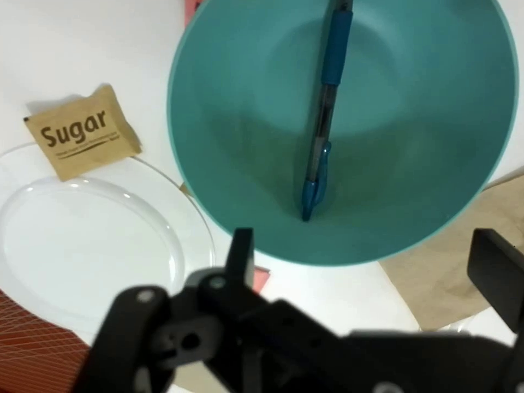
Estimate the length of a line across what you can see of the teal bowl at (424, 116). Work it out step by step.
Real size ≈ 16.7 cm
Opposite edges: (170, 132), (509, 132)
Apparent size = 509 - 170 = 339 px
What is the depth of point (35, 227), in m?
0.30
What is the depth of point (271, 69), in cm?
24.2
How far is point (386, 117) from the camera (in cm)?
25.6
